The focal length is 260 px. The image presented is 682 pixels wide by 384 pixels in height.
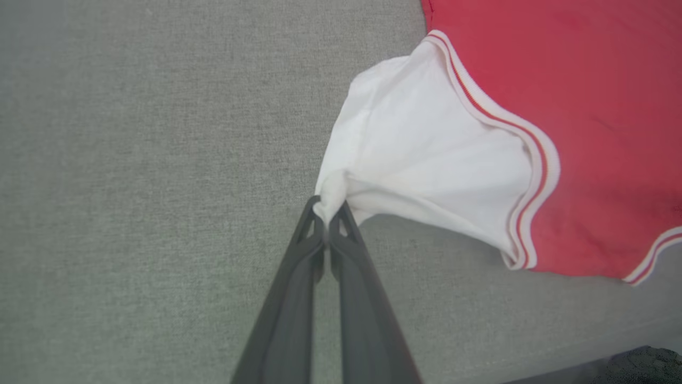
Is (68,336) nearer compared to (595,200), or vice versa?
(68,336)

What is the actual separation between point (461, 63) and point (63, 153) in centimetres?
24.8

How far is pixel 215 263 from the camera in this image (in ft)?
0.434

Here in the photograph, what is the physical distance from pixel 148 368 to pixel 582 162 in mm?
265

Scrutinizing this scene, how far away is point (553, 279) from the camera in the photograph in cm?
14.4

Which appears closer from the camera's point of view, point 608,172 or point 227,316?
point 227,316

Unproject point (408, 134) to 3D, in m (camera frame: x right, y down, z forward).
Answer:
(0.039, -0.028, 0.147)

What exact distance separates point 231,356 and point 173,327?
0.032 meters

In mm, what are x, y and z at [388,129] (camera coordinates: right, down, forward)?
(28, -31, 146)

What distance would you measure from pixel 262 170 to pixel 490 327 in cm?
15.1

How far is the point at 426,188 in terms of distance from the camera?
0.140m

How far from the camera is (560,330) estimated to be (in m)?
0.138

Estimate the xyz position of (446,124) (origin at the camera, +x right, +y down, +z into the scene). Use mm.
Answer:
(63, -35, 153)

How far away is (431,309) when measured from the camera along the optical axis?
0.136 meters

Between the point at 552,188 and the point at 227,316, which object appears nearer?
the point at 227,316

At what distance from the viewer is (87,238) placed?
5.14 inches

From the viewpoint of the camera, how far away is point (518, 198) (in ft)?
0.476

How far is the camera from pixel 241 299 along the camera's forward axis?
0.130 m

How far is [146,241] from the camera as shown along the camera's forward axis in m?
0.132

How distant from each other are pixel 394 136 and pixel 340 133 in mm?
30

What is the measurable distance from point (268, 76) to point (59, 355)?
185mm
